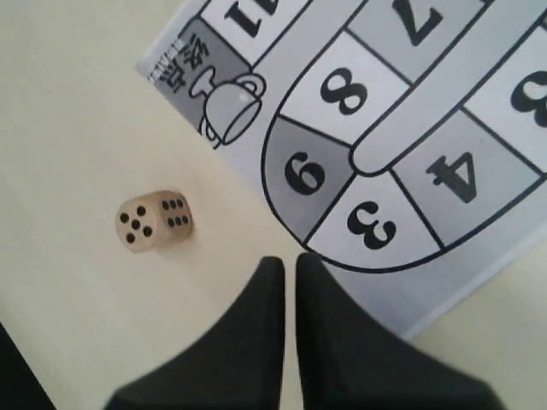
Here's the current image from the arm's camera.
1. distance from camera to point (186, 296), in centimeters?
24.4 cm.
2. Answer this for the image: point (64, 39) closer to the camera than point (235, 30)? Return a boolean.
False
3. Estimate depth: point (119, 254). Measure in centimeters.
26.1 cm.
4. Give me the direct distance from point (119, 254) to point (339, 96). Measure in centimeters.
16.2 cm.
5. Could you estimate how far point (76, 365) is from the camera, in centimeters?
27.3 cm.
